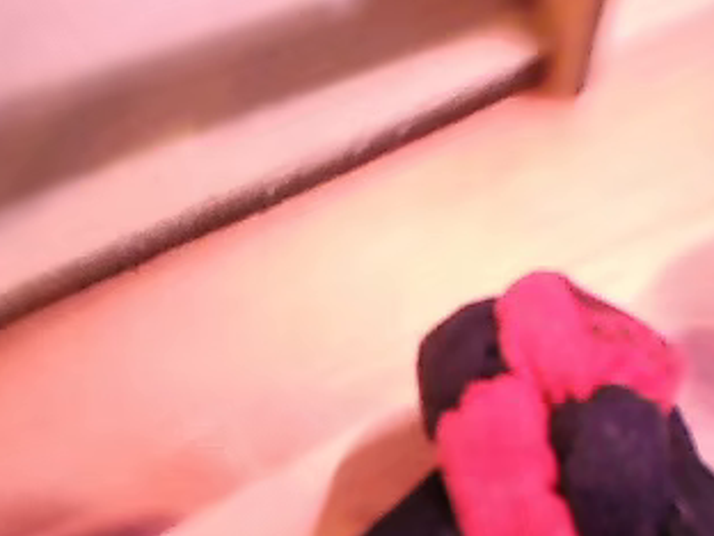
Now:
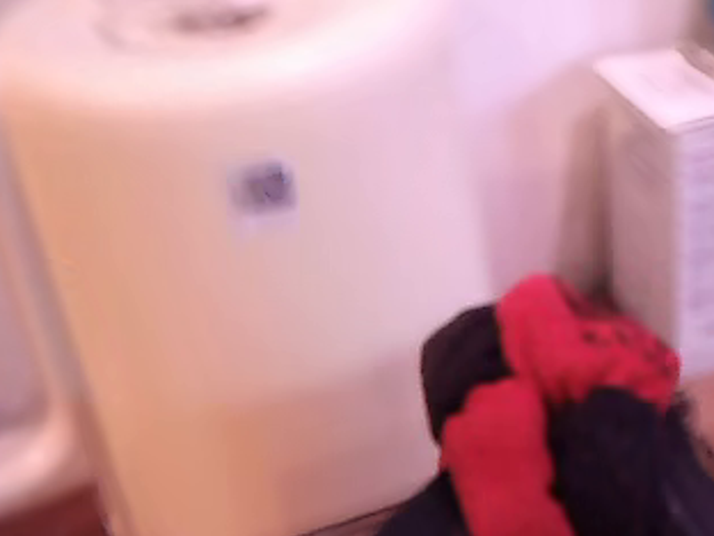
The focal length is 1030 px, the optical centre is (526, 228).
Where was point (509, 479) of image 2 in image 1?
moved
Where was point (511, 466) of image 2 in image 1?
moved
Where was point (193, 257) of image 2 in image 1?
out of view
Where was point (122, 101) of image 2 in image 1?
out of view
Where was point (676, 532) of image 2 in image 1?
on the gripper
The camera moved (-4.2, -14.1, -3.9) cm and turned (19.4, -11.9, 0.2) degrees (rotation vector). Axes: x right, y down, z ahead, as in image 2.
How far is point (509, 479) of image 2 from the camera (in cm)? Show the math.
Match in image 1: it moved, so can't triangulate
Depth ≈ 9.8 cm
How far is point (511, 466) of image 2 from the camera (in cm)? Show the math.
Match in image 1: it moved, so can't triangulate
Depth ≈ 10.0 cm
